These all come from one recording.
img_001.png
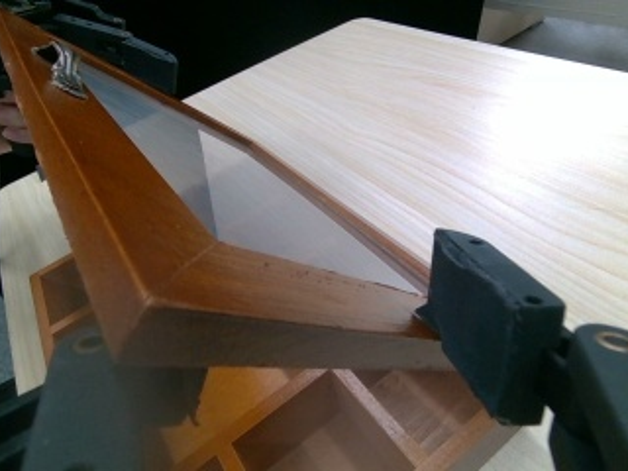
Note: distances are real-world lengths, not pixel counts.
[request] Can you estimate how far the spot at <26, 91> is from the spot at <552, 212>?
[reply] approx. 13.0 inches
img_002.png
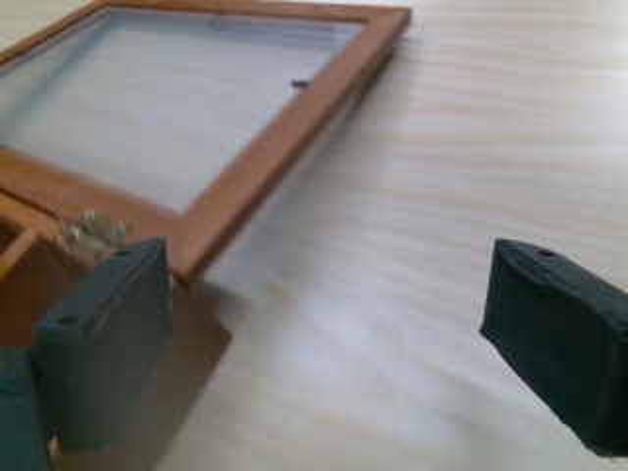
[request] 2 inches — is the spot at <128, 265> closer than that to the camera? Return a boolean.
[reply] false
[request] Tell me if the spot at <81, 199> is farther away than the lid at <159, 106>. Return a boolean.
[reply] false
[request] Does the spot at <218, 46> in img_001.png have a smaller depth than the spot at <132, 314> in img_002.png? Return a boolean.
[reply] false
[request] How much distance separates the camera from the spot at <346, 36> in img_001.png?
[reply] approx. 25.6 inches
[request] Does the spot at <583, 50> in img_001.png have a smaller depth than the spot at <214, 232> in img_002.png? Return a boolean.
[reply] false
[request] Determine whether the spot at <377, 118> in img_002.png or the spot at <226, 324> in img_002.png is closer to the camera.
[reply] the spot at <226, 324> in img_002.png
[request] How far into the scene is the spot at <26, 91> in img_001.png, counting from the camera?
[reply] approx. 4.4 inches
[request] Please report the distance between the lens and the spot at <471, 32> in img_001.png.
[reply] approx. 53.5 inches
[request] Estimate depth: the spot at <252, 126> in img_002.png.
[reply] approx. 9.1 inches
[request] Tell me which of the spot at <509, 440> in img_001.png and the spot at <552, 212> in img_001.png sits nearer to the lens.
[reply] the spot at <509, 440> in img_001.png
